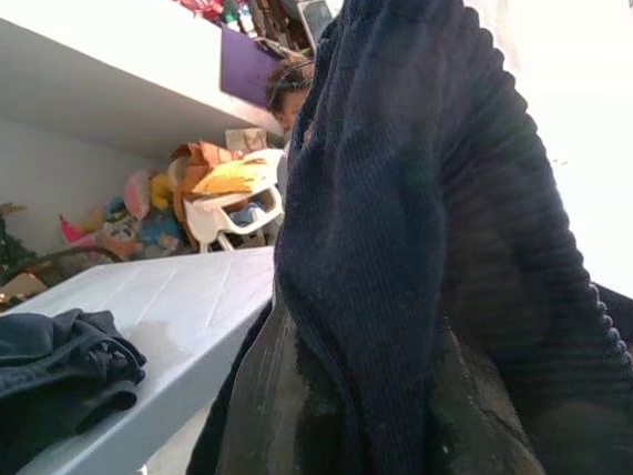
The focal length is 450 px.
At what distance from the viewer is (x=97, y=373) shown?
1.233 ft

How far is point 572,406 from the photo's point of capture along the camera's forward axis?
8.9cm

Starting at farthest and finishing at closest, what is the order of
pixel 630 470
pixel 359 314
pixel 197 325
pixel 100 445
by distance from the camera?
1. pixel 197 325
2. pixel 100 445
3. pixel 630 470
4. pixel 359 314

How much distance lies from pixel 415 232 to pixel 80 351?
1.291 feet

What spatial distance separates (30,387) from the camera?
1.111 feet

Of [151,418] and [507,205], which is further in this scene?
[151,418]

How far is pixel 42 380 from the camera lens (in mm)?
345

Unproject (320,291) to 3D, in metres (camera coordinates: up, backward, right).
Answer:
(-0.007, -0.060, 0.001)

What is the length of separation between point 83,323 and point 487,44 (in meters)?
0.44

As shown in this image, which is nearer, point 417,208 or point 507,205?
point 417,208

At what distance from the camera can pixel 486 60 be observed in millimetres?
80

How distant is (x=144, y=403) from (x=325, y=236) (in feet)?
1.23

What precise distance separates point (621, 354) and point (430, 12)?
7.4cm

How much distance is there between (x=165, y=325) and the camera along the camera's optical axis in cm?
53.7

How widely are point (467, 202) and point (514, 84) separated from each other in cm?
2.3

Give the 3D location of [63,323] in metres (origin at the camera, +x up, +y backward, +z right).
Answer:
(-0.084, -0.442, -0.248)

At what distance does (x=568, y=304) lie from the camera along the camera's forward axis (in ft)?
0.29

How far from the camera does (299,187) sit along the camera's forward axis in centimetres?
7.2

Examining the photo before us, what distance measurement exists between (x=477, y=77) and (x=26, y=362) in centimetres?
42.4

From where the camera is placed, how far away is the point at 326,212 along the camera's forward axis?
6.7cm

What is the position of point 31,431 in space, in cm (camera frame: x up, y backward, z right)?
(-14.8, -34.6, -21.8)

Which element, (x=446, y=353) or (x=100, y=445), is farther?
(x=100, y=445)

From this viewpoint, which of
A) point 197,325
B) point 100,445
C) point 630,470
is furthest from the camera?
point 197,325
